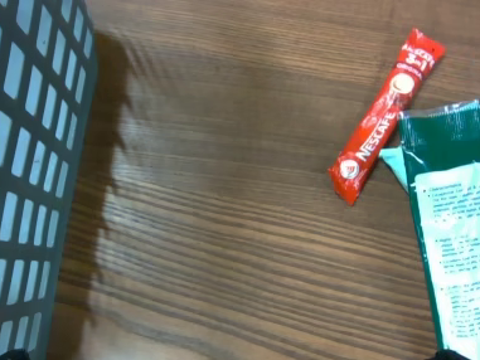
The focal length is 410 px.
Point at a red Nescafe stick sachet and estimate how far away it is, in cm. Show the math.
Position in the image: (422, 50)
Opposite edges: (337, 191), (429, 39)
Size in the image = sqrt((429 - 337)**2 + (191 - 39)**2) = 178 px
True size ~ 15.0 cm
Distance = focal length * true size / size in the image = 410 * 15.0 / 178 = 34.6 cm
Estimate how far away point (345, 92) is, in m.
0.345
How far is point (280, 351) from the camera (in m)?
0.322
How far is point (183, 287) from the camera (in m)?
0.332
